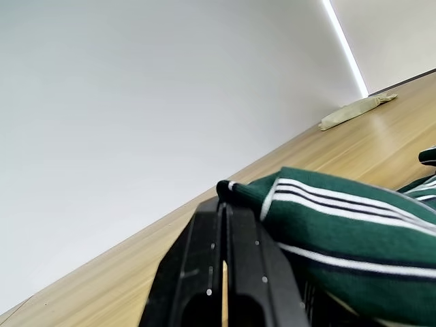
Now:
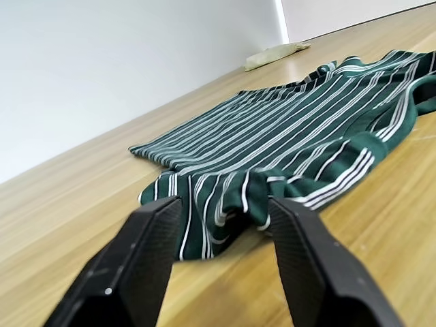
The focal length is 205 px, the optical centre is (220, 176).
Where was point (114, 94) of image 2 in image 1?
[197, 170]
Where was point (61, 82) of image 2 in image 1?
[159, 166]
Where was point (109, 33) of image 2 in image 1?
[195, 123]
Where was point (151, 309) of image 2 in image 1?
on the gripper
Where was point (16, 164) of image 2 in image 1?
[120, 234]
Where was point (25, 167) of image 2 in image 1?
[126, 236]
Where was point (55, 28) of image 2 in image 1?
[157, 126]
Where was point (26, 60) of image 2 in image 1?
[136, 152]
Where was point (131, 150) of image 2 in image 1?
hidden
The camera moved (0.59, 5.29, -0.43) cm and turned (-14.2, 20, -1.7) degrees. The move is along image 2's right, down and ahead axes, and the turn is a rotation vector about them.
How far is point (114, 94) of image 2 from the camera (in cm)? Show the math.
In image 1: (197, 170)
Lens distortion: small
With the camera's turn undone = (197, 170) rotated by (14.2, -20, 1.7) degrees = (116, 111)
Disparity in y = 111 - 94 = 17 px
Pixels from centre = 111 - 176 = -65 px
Depth = (focal length * move down - pixels from centre * move ahead) / disparity = (205 * 5.29 - (-65) * (-0.43)) / 17 = (1084.45 - 27.95) / 17 = 1056.5 / 17 = 62.1 cm
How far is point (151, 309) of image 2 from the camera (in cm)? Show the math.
In image 1: it moves with the camera, so can't triangulate
Depth by eye: about 6.7 cm
